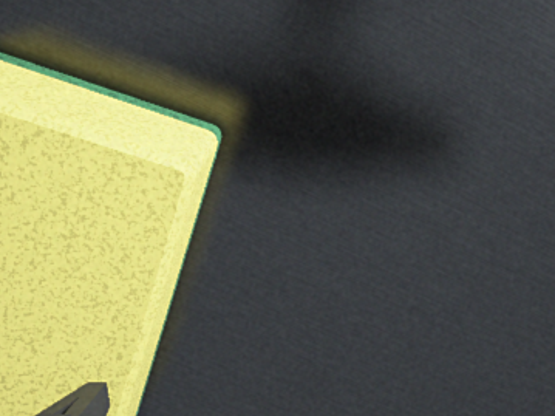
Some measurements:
1. Are my finger tips less than 5.7 centimeters off from the surface at <529, 42>? Return a boolean.
False
2. Sideways and up-down adjustment to point the claw at the sponge at <8, 254>? Roughly is fine.
Left: 7 centimeters, up: 1 centimeter.
3. Robot self-check: advance 5 centimeters in gripper direction; still short of the sponge at <8, 254>? Return a boolean.
False
